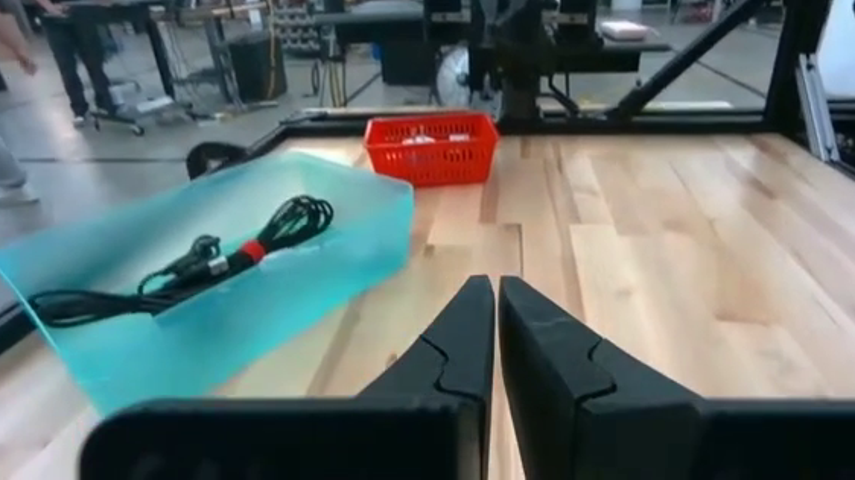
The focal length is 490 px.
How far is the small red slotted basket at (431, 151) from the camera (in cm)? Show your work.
Physical size ~ 14.1 cm
Edges: (369, 153), (495, 145)
Size in pixels = sqrt((495 - 369)**2 + (153 - 145)**2) = 126 px
Depth = focal length * physical size / size in pixels = 490 * 14.1 / 126 = 54.8 cm
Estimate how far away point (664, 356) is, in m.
0.315
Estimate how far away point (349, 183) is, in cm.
45.9
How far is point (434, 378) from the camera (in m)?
0.062
